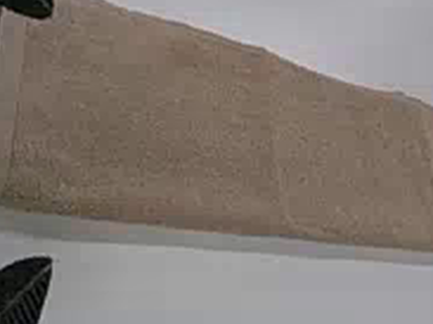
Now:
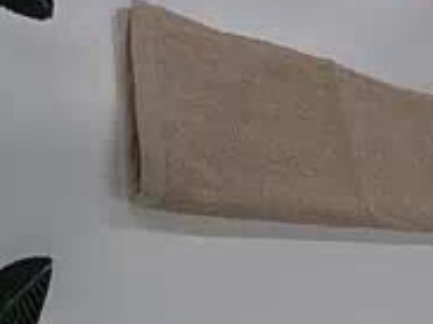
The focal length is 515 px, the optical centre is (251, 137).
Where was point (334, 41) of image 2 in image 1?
[332, 46]
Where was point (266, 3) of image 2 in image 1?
[262, 7]
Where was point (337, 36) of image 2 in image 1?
[334, 41]
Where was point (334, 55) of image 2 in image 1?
[331, 61]
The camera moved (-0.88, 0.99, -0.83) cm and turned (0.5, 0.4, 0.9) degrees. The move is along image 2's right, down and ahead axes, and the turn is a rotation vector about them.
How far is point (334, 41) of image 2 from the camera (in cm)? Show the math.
Same point in image 1: (332, 46)
Lens distortion: small
Without the rotation = (332, 46) rotated by (-0.5, -0.4, -0.9) degrees = (327, 49)
Parallax in y = 49 - 41 = 8 px, too small to triangulate
Estimated depth ~ 53.5 cm
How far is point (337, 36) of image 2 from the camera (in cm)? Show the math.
Same point in image 1: (334, 41)
Lens distortion: small
Without the rotation = (334, 41) rotated by (-0.5, -0.4, -0.9) degrees = (329, 44)
Parallax in x = 329 - 337 = -8 px, too small to triangulate
Estimated depth ~ 54.0 cm
